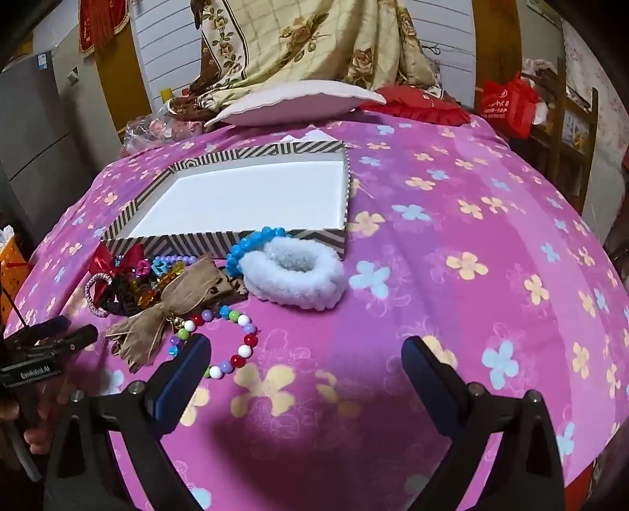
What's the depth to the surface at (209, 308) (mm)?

about 187 mm

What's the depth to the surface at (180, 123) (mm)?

about 762 mm

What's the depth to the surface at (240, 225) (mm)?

about 271 mm

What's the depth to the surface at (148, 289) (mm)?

about 184 mm

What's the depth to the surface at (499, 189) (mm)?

about 281 mm

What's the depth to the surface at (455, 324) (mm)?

about 157 mm

